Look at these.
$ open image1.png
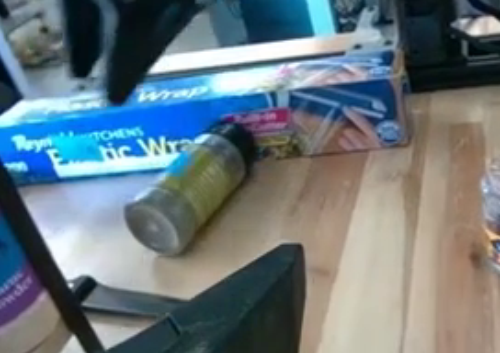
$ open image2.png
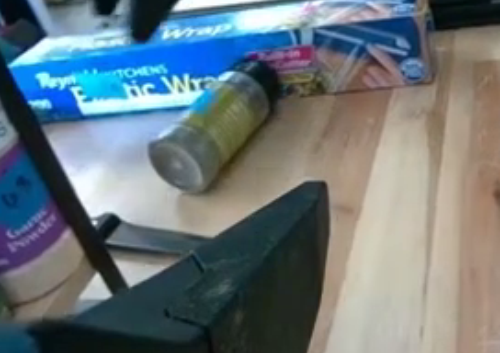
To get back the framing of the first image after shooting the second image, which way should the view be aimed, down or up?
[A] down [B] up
[B] up
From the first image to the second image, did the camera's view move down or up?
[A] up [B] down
[B] down
